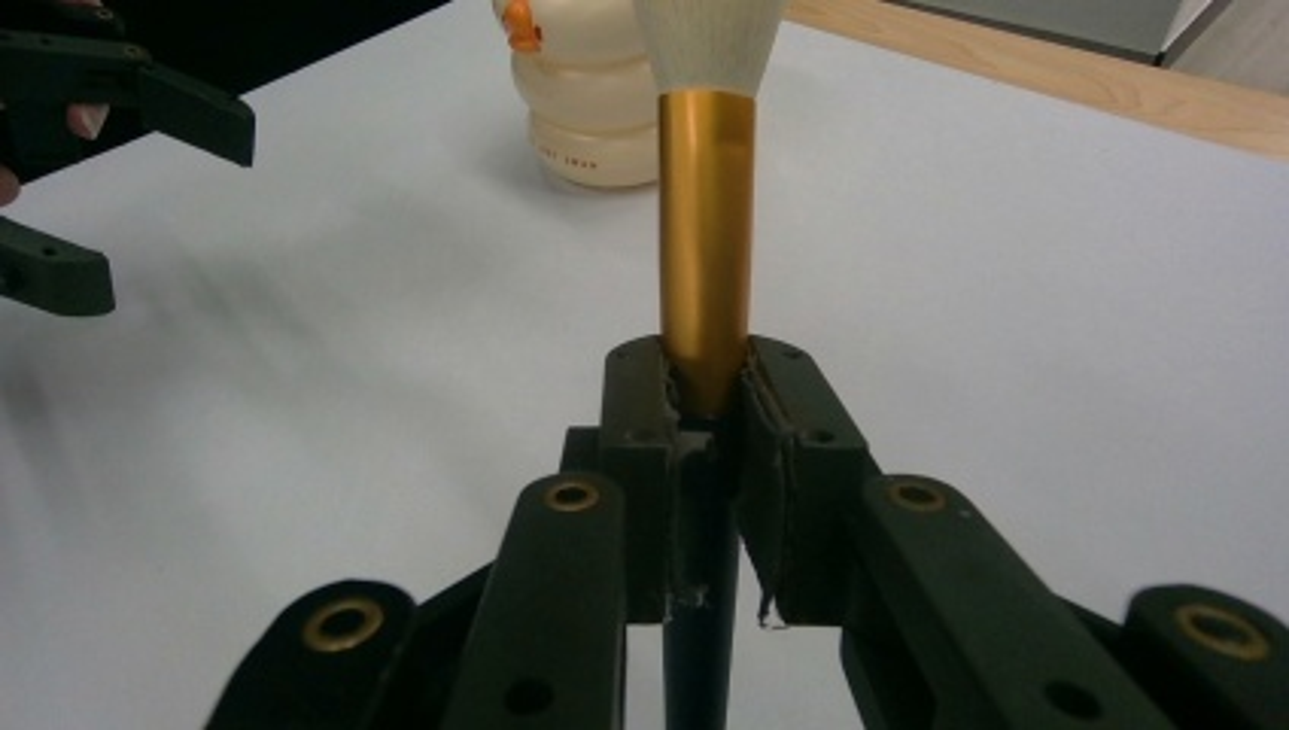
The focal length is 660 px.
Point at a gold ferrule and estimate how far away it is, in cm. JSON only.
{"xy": [703, 117], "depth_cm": 8.6}
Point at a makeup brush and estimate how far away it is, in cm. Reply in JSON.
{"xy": [709, 38], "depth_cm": 8.4}
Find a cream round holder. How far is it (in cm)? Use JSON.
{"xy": [579, 65], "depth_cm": 28.7}
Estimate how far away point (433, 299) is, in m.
0.301
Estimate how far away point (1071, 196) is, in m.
0.293
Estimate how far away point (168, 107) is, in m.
0.235
